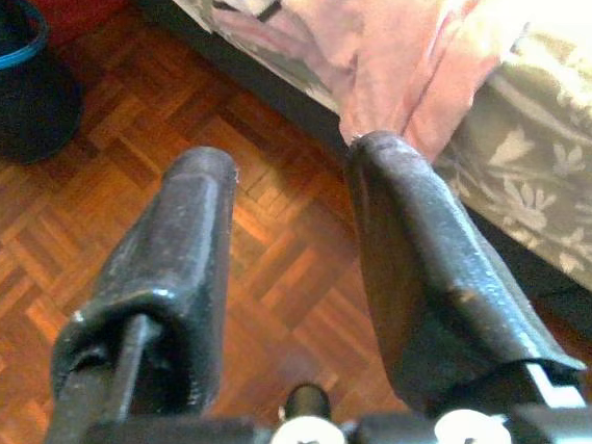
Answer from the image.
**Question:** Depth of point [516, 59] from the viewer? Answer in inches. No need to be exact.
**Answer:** 14 in

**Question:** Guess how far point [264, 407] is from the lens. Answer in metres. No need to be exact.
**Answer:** 0.69 m

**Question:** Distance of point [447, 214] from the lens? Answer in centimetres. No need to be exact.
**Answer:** 6 cm

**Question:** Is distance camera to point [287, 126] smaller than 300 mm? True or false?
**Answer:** false

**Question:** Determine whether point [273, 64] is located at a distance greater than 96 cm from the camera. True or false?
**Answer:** false

